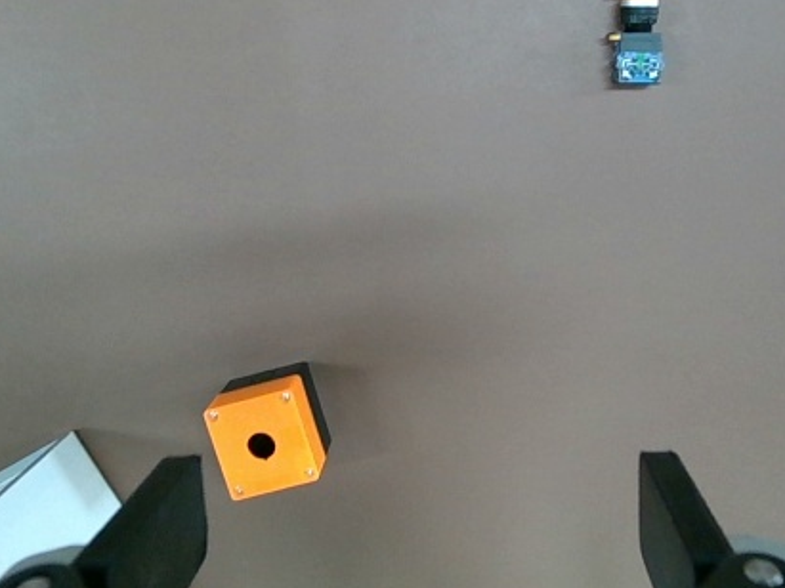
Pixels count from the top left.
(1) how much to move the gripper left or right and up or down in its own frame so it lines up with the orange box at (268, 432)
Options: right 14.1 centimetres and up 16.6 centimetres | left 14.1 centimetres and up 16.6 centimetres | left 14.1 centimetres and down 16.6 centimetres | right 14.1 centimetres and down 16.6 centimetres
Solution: left 14.1 centimetres and down 16.6 centimetres
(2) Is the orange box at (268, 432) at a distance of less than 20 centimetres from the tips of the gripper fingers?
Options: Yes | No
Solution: No
